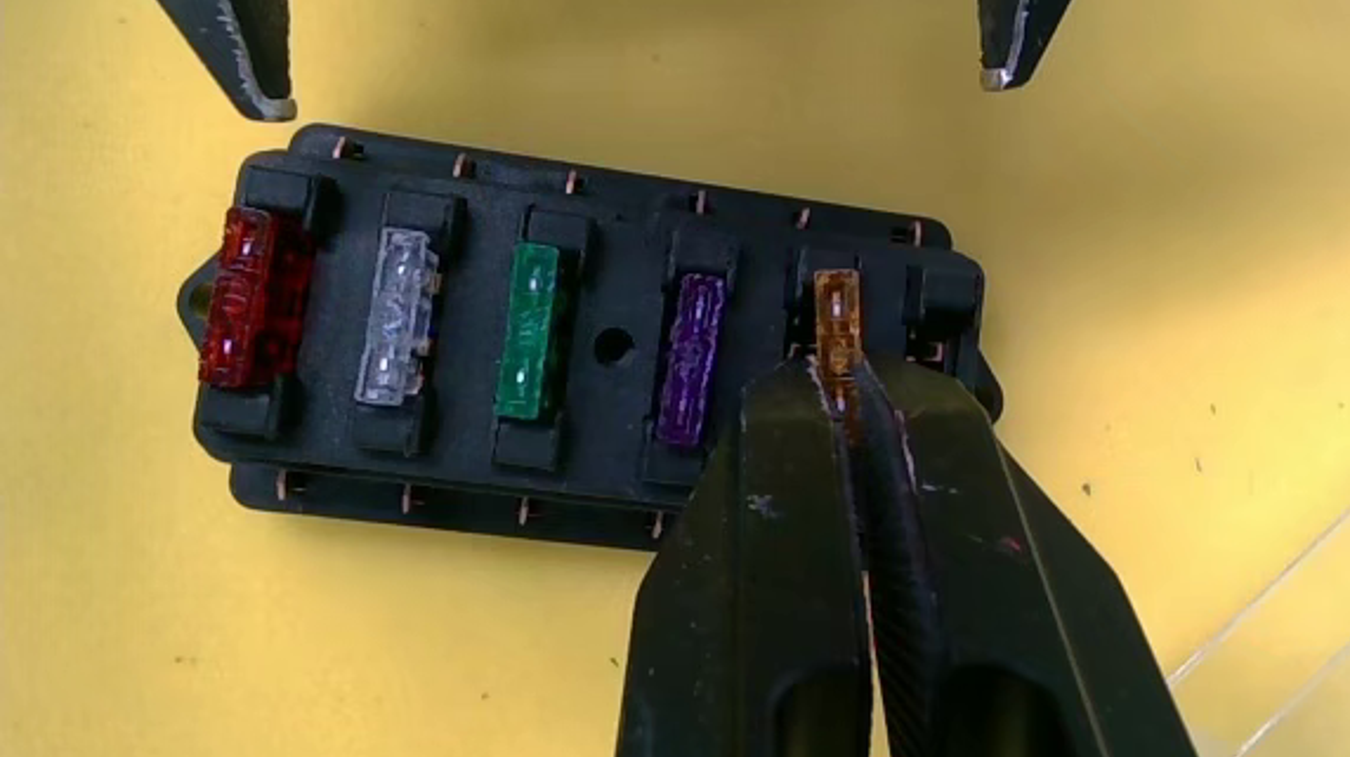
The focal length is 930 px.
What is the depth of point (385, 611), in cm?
13.3
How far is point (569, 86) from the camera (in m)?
0.145
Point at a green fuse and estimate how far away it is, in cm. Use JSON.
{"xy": [522, 399], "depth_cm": 11.0}
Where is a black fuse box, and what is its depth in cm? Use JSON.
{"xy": [584, 472], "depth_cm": 11.5}
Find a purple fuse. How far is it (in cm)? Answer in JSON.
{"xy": [699, 300], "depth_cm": 11.6}
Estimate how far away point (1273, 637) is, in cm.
15.6
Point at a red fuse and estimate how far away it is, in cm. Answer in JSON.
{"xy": [253, 328], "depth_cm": 10.6}
